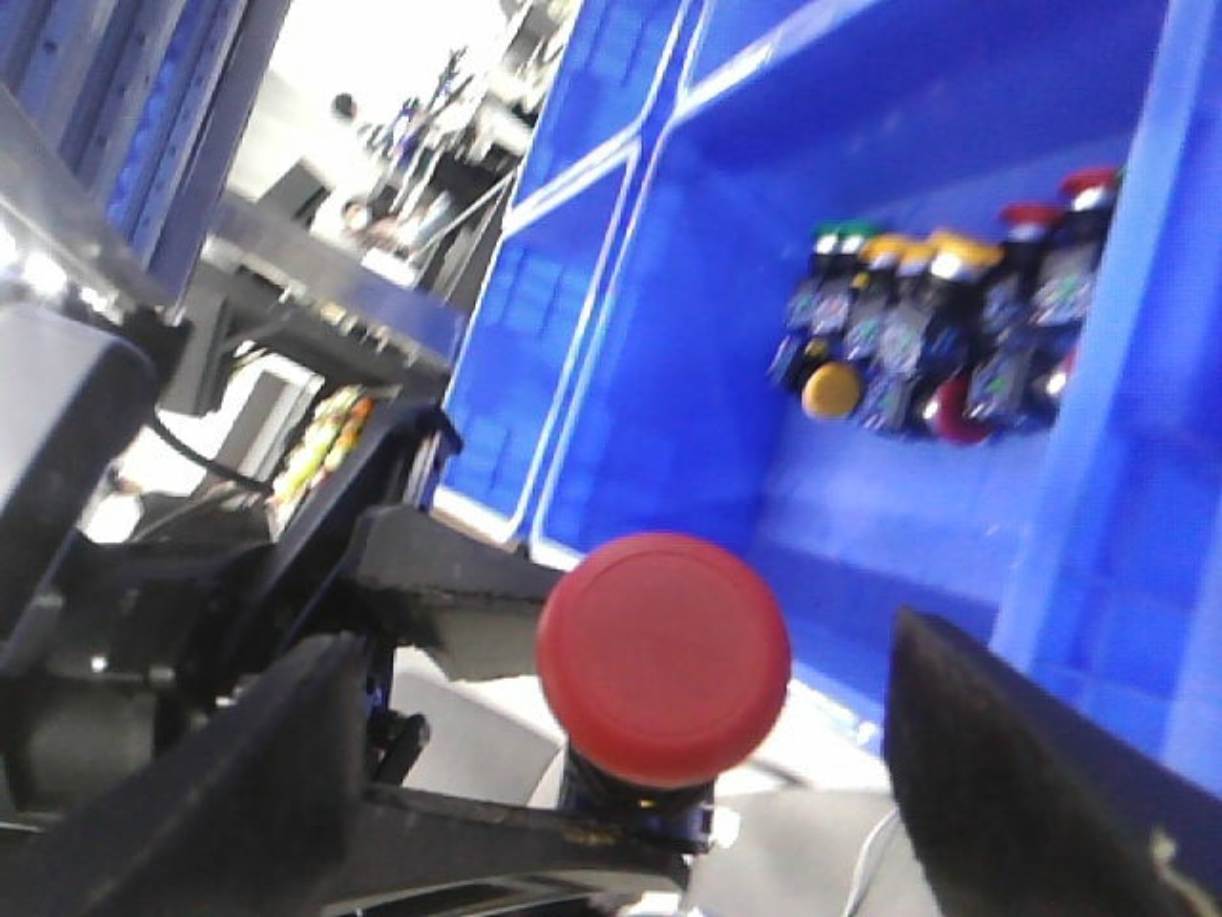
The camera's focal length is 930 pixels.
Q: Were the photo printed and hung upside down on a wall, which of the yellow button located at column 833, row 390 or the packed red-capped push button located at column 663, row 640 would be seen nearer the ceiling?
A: the packed red-capped push button
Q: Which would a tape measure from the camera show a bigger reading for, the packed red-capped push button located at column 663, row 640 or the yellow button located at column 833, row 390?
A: the yellow button
